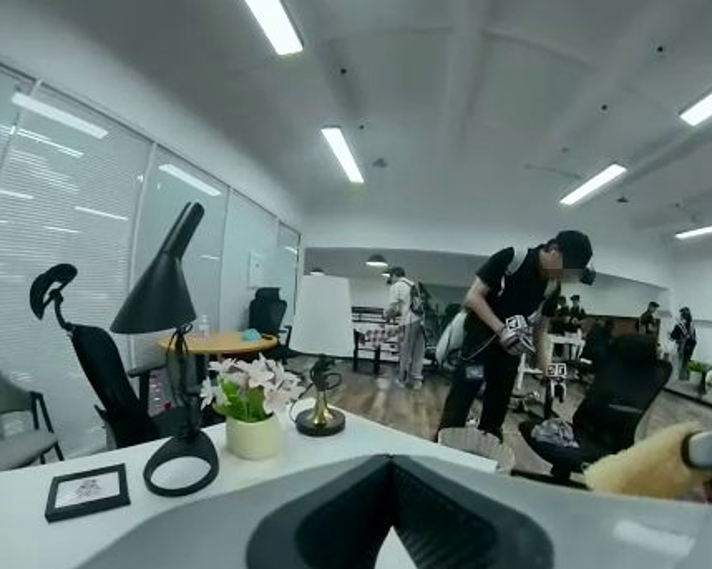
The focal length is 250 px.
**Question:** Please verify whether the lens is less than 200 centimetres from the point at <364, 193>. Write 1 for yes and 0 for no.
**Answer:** 0

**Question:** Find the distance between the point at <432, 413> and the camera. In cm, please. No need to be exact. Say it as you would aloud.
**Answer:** two hundred twenty-nine centimetres

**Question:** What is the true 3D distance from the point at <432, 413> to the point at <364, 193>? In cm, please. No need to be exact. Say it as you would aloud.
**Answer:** three hundred sixty-three centimetres

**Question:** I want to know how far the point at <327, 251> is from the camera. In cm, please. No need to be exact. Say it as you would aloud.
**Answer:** four hundred eighty-nine centimetres

